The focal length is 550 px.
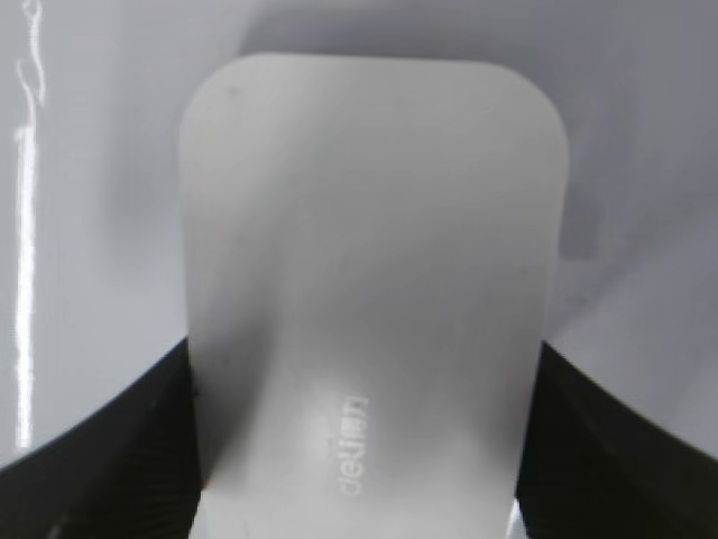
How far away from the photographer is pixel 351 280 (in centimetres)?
9.8

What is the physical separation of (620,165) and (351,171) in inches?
2.56

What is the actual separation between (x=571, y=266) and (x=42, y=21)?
0.13 metres

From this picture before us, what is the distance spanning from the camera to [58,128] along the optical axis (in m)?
0.13

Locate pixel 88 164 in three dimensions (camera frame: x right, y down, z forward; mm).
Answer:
(-64, -20, 131)

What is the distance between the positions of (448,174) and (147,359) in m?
0.10

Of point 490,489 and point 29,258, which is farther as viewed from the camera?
point 29,258

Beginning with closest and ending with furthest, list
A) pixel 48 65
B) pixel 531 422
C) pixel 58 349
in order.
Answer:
pixel 531 422 → pixel 48 65 → pixel 58 349

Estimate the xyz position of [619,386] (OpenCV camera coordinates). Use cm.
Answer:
(6.7, 3.6, 14.3)

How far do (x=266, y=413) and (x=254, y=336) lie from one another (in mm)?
16

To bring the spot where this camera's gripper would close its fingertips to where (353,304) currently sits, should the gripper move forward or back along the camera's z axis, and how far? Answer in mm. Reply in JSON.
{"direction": "back", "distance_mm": 23}

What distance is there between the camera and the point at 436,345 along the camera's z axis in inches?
3.91

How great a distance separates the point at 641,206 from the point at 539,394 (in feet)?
0.19

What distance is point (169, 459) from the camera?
0.294 ft

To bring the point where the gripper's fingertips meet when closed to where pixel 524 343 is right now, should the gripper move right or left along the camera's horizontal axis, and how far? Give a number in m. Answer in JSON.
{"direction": "right", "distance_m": 0.030}

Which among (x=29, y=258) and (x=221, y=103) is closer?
(x=221, y=103)

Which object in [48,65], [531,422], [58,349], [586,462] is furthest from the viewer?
[58,349]

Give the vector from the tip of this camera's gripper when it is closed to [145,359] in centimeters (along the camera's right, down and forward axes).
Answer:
(-5.8, 0.5, 3.0)

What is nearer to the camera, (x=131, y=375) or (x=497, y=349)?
(x=497, y=349)

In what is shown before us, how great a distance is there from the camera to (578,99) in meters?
0.12

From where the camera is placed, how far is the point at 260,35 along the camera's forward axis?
116 millimetres

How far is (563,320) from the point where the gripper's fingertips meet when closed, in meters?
0.05

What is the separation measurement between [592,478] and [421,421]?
0.04m

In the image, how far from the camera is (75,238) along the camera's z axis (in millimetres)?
138

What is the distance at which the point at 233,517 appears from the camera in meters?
0.11

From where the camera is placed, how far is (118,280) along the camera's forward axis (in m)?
0.14

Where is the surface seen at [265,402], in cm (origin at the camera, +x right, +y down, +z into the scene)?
(-1.8, 2.9, 10.4)
